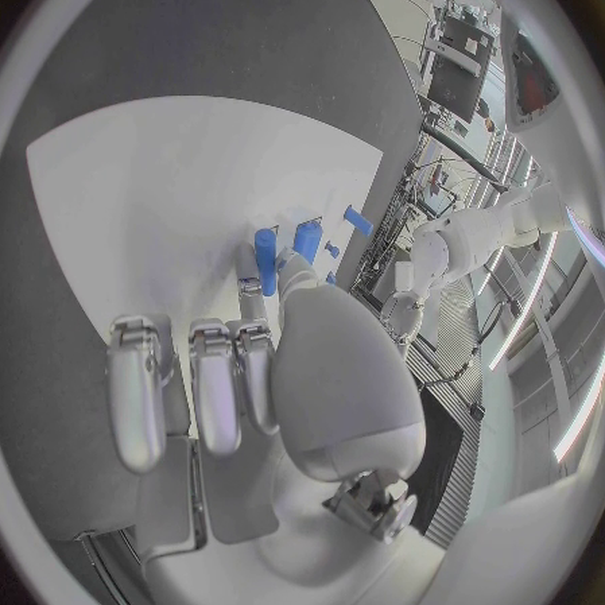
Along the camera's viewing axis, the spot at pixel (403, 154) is 40.3 cm out.
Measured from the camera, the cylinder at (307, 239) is 15.0 cm away.
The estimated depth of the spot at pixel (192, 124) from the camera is 5.8 cm.
